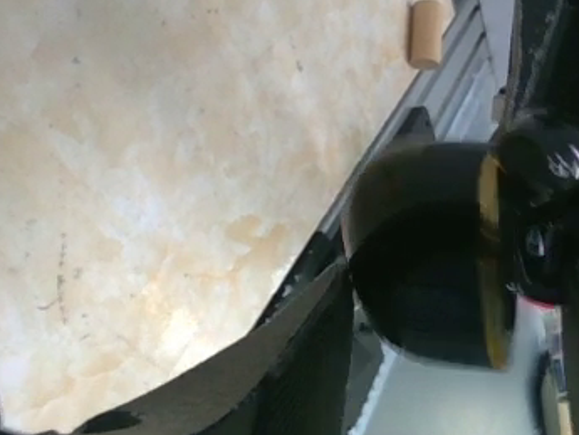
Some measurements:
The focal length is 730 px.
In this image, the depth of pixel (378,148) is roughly 51 centimeters.
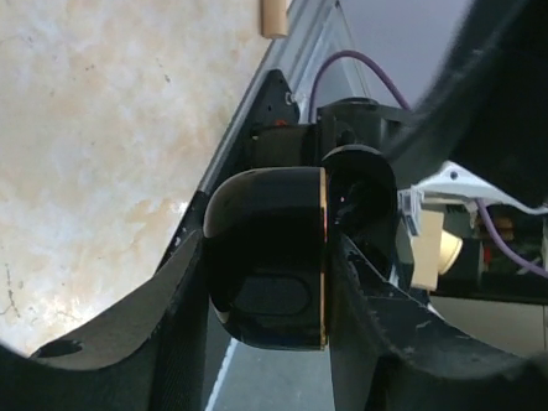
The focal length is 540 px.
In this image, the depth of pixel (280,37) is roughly 55 centimeters.
